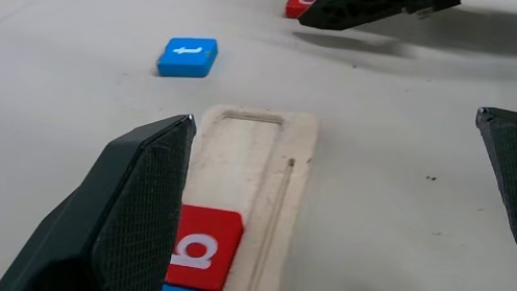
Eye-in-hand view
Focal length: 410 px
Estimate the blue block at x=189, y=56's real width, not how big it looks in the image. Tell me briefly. The breadth of the blue block at x=189, y=56 is about 3.2 cm.
